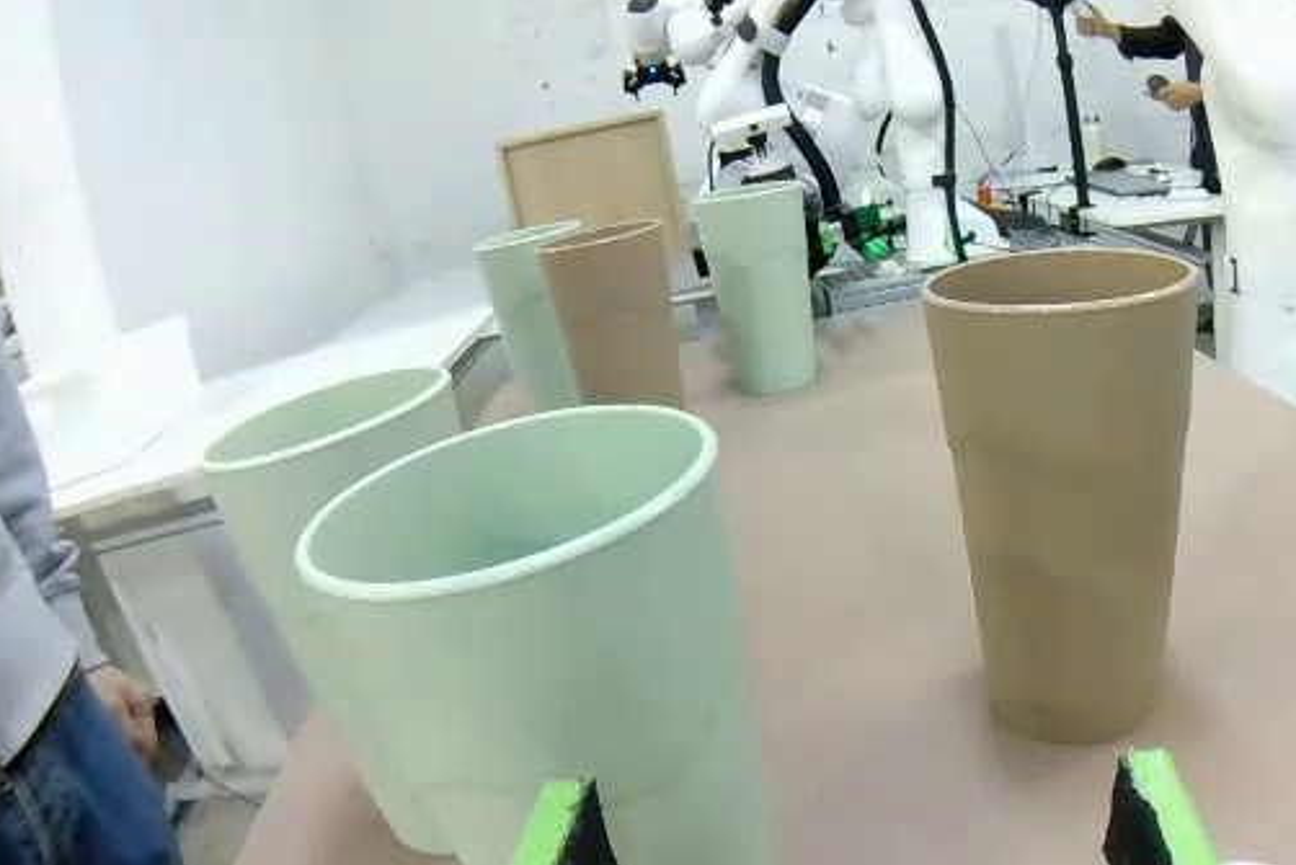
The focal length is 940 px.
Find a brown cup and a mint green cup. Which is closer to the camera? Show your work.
Brown cup: pixel (1062, 349), depth ≈ 24.3 cm
Mint green cup: pixel (530, 571), depth ≈ 14.4 cm
Depths: 14.4 < 24.3
Answer: mint green cup
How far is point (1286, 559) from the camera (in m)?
0.393
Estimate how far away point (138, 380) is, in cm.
113.4
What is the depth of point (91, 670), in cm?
61.6
